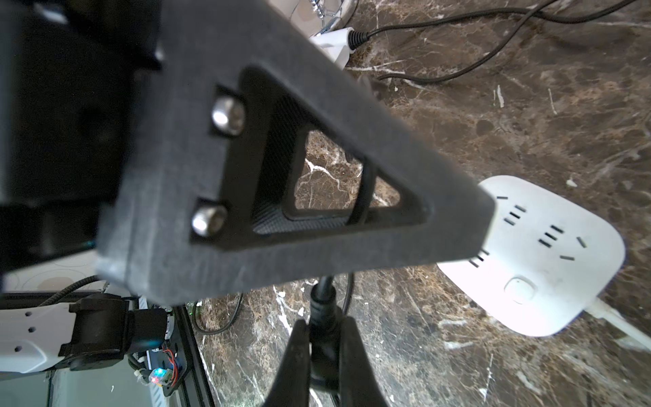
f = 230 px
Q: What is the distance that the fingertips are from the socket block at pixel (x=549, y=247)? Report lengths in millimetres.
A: Roughly 182 mm
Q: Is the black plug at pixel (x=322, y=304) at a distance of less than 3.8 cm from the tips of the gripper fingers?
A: Yep
